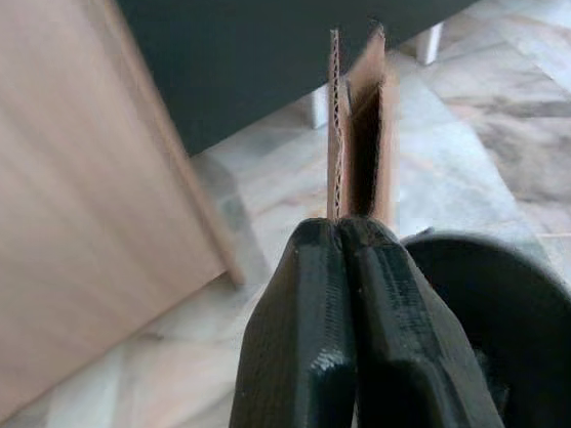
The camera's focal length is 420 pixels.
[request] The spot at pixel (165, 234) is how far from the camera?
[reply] 56.8 centimeters
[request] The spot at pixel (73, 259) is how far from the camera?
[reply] 50.3 centimeters
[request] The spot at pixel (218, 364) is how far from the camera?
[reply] 75.5 centimeters
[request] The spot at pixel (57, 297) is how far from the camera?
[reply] 53.1 centimeters
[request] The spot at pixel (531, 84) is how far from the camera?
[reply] 101.6 centimeters
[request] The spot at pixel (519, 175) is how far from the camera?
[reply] 87.7 centimeters
